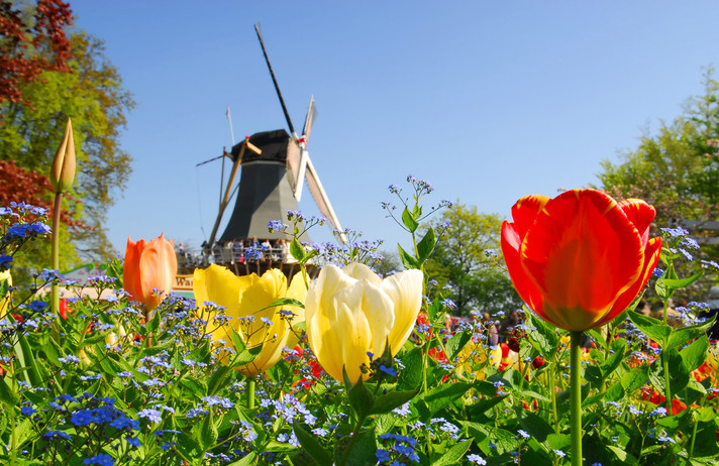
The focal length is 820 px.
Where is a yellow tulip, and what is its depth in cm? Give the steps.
Position in the image: (360, 316)
Edges: (312, 348), (421, 273)
Apparent span = sqrt((421 - 312)^2 + (348 - 273)^2) = 132 px
Actual span: about 7.1 cm
Depth = focal length * actual span / apparent span = 820 * 7.1 / 132 = 44.1 cm
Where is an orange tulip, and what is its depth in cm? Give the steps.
Position in the image: (579, 254)
Edges: (506, 258), (659, 252)
Apparent span = sqrt((659 - 506)^2 + (258 - 252)^2) = 153 px
Actual span: about 8.1 cm
Depth = focal length * actual span / apparent span = 820 * 8.1 / 153 = 43.4 cm
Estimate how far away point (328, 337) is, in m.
0.438
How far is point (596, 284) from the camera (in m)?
0.433
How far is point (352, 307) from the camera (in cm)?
43.6
